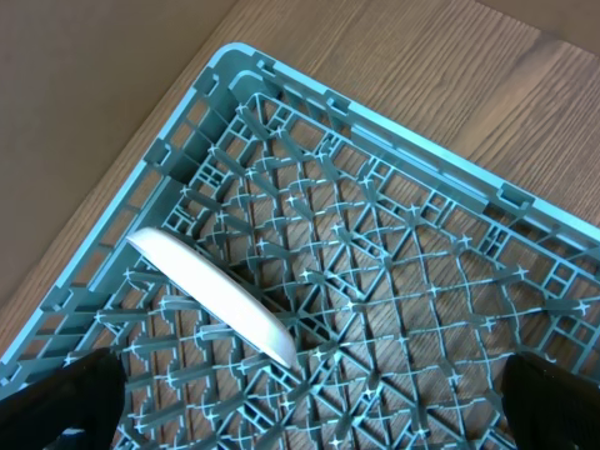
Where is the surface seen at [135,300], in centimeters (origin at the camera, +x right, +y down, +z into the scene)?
(-20.5, 9.4, 51.2)

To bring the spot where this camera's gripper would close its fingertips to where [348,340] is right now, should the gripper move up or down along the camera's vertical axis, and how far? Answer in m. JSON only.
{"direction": "down", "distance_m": 0.092}

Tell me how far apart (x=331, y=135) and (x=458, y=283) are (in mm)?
223

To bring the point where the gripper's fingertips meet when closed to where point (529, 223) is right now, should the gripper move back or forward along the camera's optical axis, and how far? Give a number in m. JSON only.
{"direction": "forward", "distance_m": 0.279}

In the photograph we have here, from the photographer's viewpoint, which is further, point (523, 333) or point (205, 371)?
point (205, 371)

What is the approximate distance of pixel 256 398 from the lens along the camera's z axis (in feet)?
1.484

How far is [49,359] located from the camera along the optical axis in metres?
0.480

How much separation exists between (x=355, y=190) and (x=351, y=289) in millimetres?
115

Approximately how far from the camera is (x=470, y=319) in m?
0.401

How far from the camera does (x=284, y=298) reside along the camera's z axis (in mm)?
473

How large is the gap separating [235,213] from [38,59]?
0.258 m

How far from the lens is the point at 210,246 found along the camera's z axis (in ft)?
1.662

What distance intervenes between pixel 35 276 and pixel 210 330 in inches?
11.83

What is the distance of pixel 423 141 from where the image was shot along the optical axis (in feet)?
1.193

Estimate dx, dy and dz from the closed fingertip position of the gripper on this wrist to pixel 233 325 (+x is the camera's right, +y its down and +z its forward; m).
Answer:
(-0.057, 0.048, 0.240)

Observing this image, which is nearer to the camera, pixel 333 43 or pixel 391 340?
pixel 391 340

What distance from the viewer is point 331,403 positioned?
43.3 centimetres

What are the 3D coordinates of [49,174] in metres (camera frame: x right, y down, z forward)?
(-0.310, -0.063, 0.509)

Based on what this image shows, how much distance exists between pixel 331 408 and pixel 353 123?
303 mm

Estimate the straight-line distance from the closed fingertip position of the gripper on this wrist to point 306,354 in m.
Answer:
0.365

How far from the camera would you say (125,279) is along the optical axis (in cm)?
50.6

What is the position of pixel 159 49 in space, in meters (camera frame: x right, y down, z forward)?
(-0.181, -0.227, 0.526)

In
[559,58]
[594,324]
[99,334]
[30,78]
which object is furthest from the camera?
[99,334]

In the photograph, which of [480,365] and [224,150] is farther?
[224,150]

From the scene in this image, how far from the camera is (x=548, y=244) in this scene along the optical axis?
407mm

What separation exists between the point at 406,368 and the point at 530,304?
0.463 ft

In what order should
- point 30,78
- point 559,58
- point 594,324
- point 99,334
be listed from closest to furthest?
point 594,324
point 30,78
point 559,58
point 99,334
